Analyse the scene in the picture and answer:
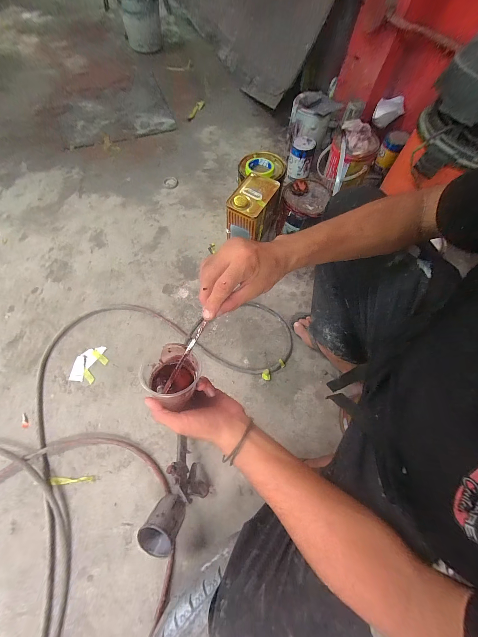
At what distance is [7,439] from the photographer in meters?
0.644

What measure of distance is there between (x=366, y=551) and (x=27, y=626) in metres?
0.782

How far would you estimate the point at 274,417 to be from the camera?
2.263 ft

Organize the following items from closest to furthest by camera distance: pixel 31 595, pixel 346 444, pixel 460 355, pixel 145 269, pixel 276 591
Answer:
1. pixel 276 591
2. pixel 460 355
3. pixel 346 444
4. pixel 31 595
5. pixel 145 269

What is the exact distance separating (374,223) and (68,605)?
98.8cm

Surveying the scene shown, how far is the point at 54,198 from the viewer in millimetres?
1008

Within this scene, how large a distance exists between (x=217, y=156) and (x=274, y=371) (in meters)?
1.079

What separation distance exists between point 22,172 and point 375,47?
5.491 ft

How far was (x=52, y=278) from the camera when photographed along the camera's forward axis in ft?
2.756

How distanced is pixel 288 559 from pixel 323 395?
1.659ft

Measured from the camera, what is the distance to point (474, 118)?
62.3 cm

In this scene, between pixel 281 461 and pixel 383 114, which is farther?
pixel 383 114

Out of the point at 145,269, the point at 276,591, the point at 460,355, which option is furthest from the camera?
the point at 145,269

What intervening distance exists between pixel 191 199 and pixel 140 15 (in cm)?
134.0

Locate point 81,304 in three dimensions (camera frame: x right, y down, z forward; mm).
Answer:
(-546, -48, 811)

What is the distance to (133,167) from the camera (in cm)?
113.9

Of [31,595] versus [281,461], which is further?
[31,595]

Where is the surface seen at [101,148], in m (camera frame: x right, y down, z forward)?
(-0.680, -0.842, 1.159)

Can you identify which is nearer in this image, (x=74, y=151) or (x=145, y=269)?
(x=145, y=269)

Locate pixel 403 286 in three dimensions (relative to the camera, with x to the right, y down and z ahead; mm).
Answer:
(285, -56, 405)

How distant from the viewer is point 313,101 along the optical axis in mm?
1025

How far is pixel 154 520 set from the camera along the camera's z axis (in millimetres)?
496

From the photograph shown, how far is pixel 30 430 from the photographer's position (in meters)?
0.649
